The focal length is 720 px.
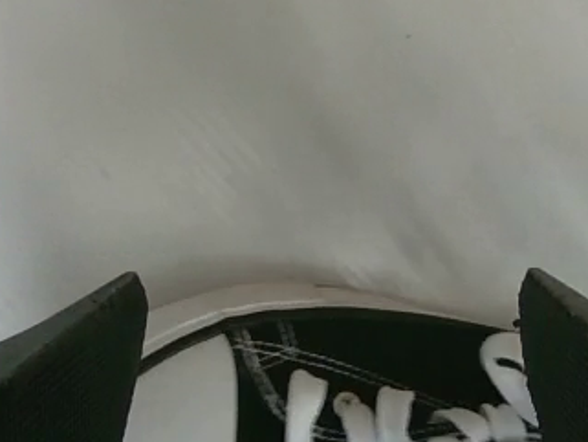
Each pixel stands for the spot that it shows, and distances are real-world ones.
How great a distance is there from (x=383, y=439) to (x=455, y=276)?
0.087m

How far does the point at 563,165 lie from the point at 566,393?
0.680 ft

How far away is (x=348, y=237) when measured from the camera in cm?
27.4

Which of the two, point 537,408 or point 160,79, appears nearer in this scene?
point 537,408

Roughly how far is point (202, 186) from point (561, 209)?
156 millimetres

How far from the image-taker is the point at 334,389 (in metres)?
0.233

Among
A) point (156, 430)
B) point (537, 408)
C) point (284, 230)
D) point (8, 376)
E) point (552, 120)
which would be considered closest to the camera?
point (8, 376)

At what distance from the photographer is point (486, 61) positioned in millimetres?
289

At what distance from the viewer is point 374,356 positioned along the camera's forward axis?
0.242 metres

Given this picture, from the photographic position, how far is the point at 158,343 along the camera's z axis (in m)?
0.228

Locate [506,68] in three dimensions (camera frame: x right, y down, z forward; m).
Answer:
(0.088, -0.063, 0.292)

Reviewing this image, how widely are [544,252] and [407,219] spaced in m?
0.068

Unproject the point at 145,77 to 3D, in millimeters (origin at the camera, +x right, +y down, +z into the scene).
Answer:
(-51, -49, 248)

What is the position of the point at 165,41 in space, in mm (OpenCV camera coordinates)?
(-44, -62, 249)

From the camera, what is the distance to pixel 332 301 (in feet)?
0.830

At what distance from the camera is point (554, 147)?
30.1 centimetres

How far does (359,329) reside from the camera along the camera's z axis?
0.245m

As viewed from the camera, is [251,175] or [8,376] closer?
[8,376]

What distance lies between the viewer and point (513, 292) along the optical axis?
299mm

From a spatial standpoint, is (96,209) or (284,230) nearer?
(96,209)

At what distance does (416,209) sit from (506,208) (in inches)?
1.65

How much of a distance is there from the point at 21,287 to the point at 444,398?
143 mm

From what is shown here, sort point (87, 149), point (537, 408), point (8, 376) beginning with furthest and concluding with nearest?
point (87, 149), point (537, 408), point (8, 376)
